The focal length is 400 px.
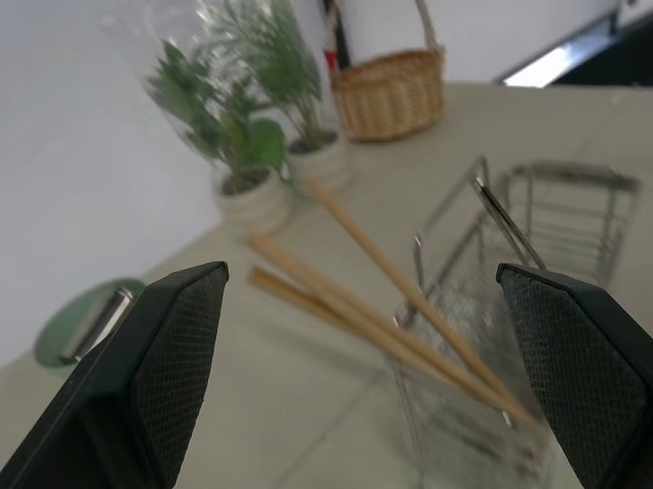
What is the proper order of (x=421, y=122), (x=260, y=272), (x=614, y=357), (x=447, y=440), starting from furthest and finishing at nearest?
(x=421, y=122)
(x=447, y=440)
(x=260, y=272)
(x=614, y=357)

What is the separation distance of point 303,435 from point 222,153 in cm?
35.9

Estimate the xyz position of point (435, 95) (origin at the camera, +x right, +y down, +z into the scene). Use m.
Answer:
(0.185, -0.259, 0.691)

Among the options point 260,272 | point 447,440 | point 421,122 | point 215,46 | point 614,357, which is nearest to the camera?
point 614,357

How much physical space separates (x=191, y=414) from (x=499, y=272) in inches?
3.20

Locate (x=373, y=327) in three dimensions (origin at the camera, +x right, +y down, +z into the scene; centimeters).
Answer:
(2.2, 3.9, 19.4)

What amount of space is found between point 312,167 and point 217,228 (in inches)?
7.05

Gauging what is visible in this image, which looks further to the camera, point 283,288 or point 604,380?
point 283,288

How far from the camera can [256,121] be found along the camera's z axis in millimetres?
542

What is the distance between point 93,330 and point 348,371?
302 mm

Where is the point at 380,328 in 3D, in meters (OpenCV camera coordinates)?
(0.026, 0.040, 0.195)

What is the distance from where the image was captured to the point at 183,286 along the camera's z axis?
0.257ft

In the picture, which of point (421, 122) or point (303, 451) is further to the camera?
point (421, 122)

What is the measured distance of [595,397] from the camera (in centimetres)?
6.7

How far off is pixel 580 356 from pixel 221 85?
50.9 cm

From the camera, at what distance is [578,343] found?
0.072 m

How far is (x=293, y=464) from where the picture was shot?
31.7 cm

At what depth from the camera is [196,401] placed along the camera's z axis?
80mm

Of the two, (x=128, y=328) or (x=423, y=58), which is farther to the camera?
(x=423, y=58)

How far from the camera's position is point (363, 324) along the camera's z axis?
192mm

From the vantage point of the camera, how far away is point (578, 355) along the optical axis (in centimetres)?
7.2

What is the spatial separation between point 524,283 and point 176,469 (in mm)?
81

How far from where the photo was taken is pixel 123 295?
48.4 centimetres
